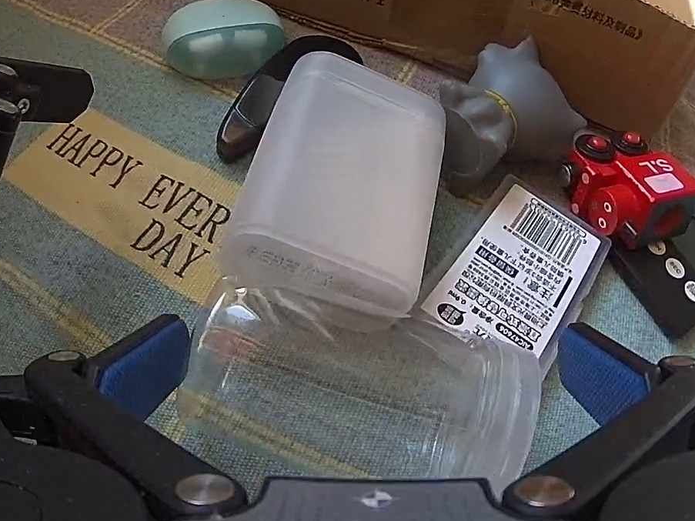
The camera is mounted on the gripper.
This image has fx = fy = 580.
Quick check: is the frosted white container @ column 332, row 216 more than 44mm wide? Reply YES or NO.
YES.

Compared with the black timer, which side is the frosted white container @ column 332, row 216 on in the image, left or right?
left

